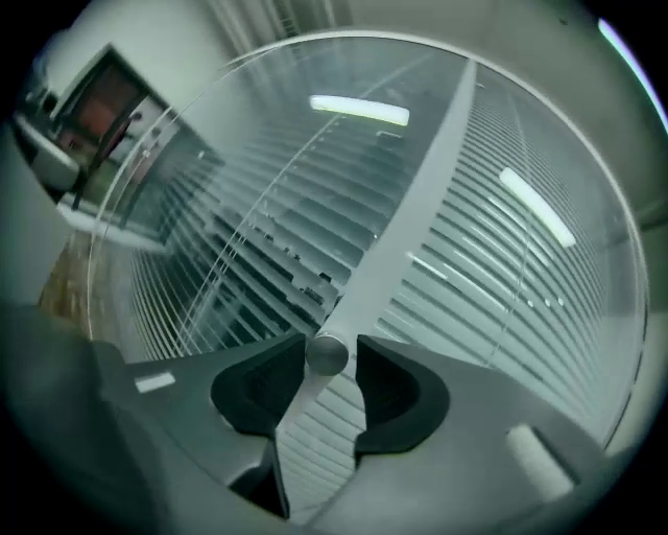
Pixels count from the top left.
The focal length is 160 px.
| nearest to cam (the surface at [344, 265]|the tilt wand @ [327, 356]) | the tilt wand @ [327, 356] |
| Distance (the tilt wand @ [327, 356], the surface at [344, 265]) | 3.2 inches |
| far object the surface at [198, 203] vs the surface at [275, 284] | the surface at [198, 203] |
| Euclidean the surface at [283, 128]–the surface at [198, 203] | 7.6 inches |
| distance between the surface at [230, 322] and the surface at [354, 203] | 7.6 inches |
